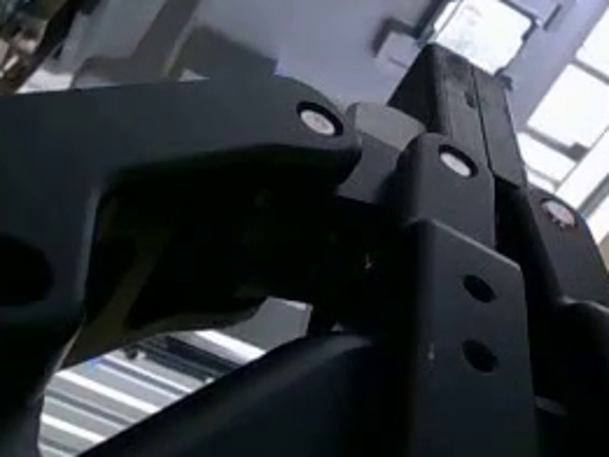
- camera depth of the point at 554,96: 38.6 centimeters
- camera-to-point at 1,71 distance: 31.6 centimeters
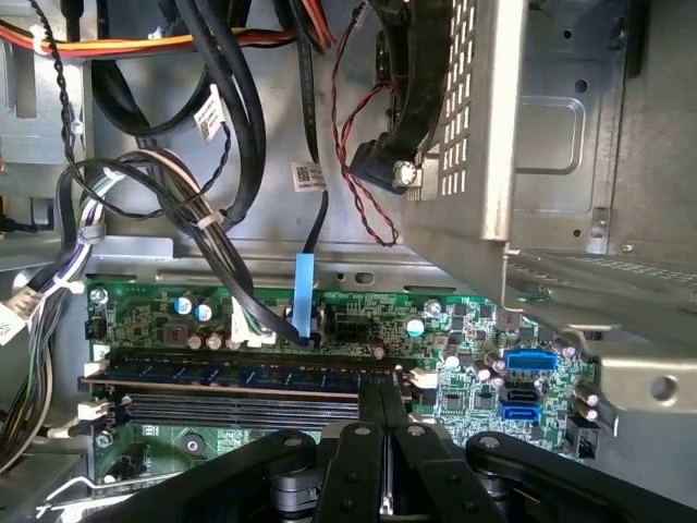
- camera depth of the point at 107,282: 20.2 centimeters
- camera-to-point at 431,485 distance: 8.3 centimeters
